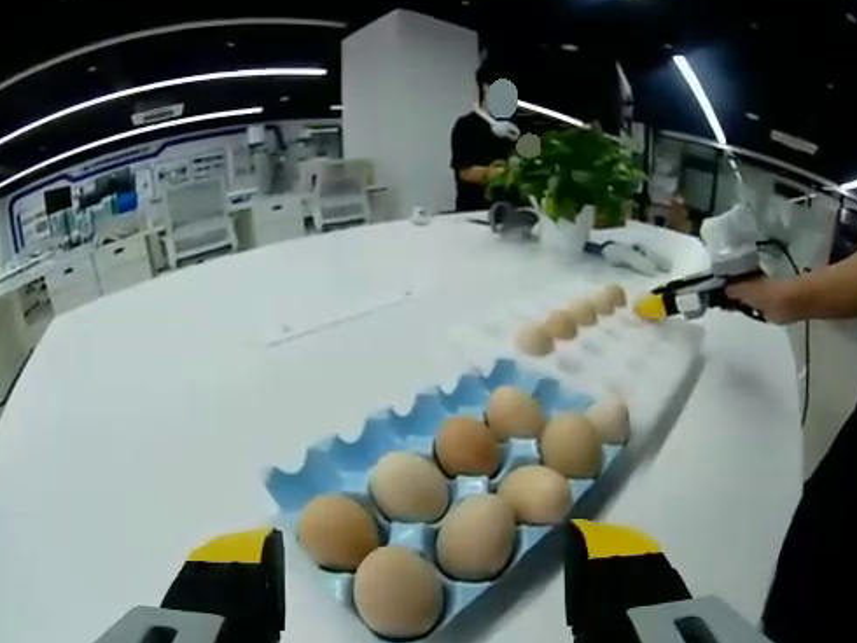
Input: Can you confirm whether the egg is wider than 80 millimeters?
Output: No
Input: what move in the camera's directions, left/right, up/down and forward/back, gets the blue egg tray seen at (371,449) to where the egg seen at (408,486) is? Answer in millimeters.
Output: right 28; down 5; back 63
